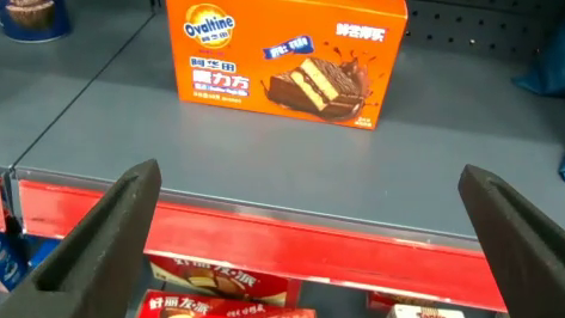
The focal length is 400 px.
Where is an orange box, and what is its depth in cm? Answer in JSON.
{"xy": [284, 43], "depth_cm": 29.4}
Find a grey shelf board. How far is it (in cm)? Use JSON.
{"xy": [284, 166], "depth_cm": 30.2}
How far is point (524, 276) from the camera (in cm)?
9.2
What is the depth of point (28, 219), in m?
0.284
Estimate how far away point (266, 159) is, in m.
0.305
